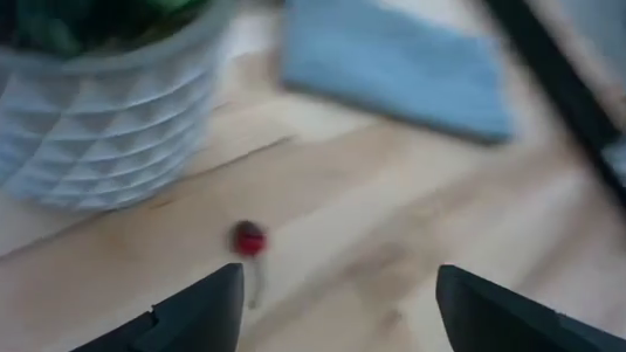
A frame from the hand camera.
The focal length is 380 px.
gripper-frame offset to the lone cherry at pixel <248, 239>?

46 mm to the left / 36 mm down / 110 mm forward

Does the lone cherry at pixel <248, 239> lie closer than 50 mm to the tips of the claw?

nope

